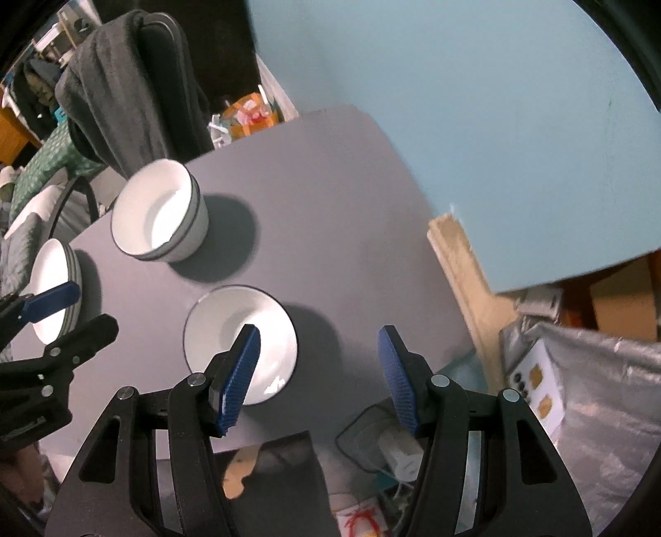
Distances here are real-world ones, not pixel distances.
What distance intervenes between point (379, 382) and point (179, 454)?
23.6 cm

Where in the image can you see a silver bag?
(599, 393)

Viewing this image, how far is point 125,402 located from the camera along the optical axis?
0.06m

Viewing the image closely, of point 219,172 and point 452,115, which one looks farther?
point 219,172

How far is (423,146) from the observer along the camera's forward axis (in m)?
0.24

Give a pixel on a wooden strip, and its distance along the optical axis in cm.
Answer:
(459, 264), 23.4 cm

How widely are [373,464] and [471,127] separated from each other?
1068 millimetres

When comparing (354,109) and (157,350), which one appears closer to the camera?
(157,350)

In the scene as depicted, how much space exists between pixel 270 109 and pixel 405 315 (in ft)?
2.77

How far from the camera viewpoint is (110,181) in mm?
1027

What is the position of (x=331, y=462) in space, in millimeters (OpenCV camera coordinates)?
(42, 748, 776)

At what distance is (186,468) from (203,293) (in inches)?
9.65

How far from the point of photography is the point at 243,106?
30.78 inches

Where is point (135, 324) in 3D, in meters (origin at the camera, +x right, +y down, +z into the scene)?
(-0.231, 0.070, 0.254)

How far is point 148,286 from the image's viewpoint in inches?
10.43

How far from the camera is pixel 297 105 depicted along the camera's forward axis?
0.60 m

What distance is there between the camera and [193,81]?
0.795ft

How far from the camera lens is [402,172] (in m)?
0.29

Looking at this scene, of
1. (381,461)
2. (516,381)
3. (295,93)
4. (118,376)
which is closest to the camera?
(516,381)
